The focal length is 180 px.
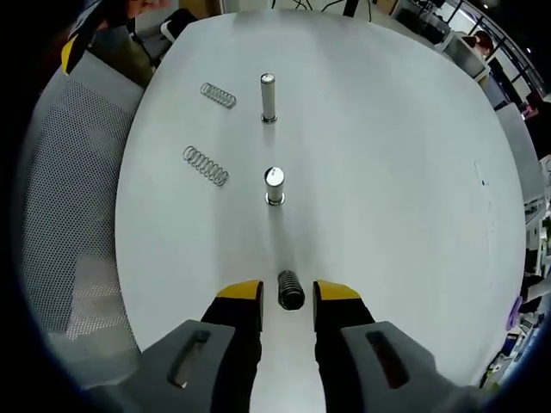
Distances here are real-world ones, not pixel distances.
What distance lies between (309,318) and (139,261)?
18.1 centimetres

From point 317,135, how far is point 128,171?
0.739 ft

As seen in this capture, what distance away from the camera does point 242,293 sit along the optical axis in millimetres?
87

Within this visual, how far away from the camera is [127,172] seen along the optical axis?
160mm

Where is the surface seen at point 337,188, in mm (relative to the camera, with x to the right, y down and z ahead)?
(50, -13, 165)

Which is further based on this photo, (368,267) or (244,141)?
(244,141)

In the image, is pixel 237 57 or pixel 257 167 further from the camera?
pixel 237 57

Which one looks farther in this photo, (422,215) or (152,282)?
(422,215)

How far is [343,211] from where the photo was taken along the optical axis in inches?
6.33

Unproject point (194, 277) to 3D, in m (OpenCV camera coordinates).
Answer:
(-0.081, 0.069, 0.142)

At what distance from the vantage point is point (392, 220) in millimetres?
161

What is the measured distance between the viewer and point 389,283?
0.148m

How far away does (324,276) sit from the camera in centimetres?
14.8

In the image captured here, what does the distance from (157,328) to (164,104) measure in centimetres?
27.6

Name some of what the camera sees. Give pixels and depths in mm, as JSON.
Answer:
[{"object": "bare pins", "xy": [268, 97], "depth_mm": 139}, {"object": "spring", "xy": [291, 291], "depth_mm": 97}]

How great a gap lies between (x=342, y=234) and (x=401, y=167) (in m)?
0.109

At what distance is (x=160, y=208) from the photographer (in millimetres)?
154

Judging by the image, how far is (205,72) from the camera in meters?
0.193
